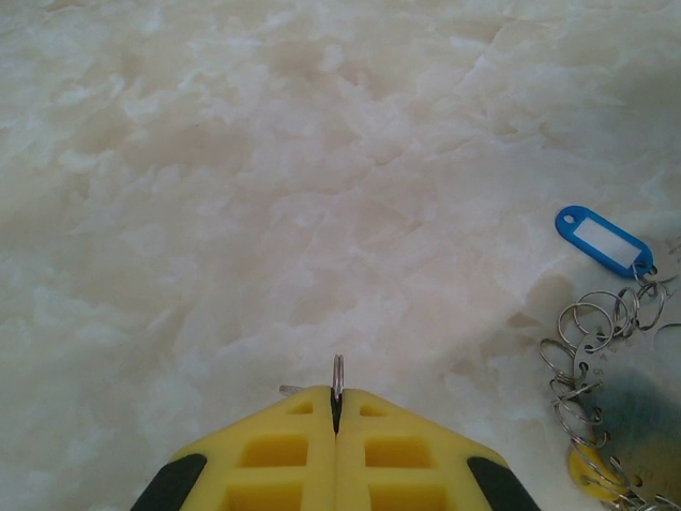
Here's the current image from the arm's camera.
Looking through the camera, the spot at pixel (213, 341) is about 8.0 inches away.
Measured from the camera, the spot at pixel (27, 173) is 9.9 inches away.
The estimated depth of the spot at pixel (492, 419) from the camera is 7.3 inches.
Of the spot at pixel (544, 419) and the spot at pixel (451, 80), nearest the camera position is the spot at pixel (544, 419).
The real-world distance between the spot at pixel (451, 80) and the spot at pixel (666, 215) is approximately 5.6 inches.
The distance separating the spot at pixel (257, 328) and the spot at pixel (27, 173) is roughly 7.0 inches.
